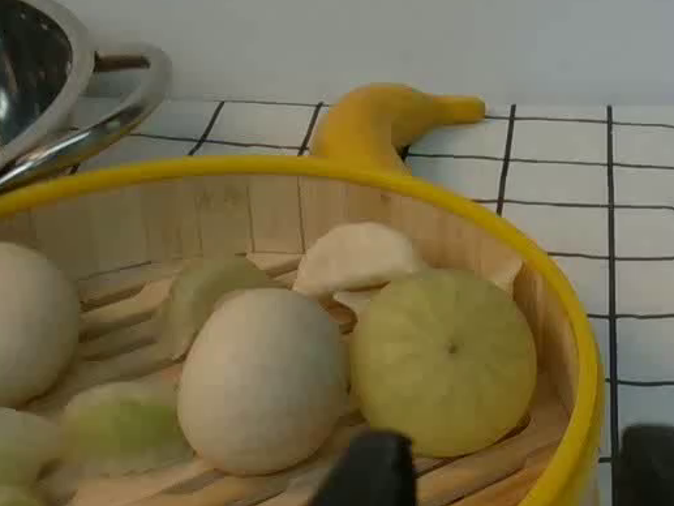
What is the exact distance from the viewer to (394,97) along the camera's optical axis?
538 mm

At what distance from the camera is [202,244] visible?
0.430m

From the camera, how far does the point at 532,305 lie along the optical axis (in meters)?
0.355

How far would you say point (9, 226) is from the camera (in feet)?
1.330

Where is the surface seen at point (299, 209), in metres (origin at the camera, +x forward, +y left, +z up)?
(0.417, 0.013, 0.015)

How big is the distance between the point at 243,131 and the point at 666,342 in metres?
0.244

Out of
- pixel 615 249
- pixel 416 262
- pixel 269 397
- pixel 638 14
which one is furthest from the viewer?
pixel 638 14

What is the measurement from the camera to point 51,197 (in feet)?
1.348

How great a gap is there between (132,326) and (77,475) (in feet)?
0.249

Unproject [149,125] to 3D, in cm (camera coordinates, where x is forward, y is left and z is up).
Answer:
(58.0, 8.9, 6.1)

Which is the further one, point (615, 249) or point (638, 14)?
point (638, 14)

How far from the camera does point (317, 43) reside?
0.580m

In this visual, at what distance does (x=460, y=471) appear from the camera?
1.078 feet

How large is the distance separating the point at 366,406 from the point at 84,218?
0.458 feet

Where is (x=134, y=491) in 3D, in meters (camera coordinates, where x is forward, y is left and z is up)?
(0.335, 0.054, -0.065)

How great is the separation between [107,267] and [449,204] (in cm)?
12.5

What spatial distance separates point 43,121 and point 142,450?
14.0 centimetres

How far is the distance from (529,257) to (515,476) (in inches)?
2.68

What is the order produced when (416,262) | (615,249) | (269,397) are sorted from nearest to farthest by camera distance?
1. (269,397)
2. (416,262)
3. (615,249)

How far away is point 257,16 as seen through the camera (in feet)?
1.890

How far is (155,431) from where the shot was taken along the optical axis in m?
0.341

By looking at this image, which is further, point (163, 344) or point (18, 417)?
point (163, 344)
